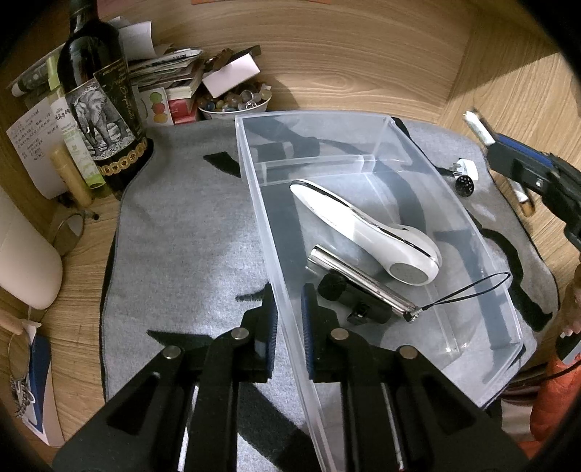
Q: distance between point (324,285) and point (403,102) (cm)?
44.0

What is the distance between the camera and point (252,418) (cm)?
11.4

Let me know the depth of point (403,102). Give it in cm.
36.8

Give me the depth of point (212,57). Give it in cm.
24.0

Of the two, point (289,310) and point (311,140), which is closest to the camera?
point (289,310)

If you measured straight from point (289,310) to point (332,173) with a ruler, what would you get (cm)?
19.0

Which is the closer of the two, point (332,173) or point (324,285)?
point (324,285)

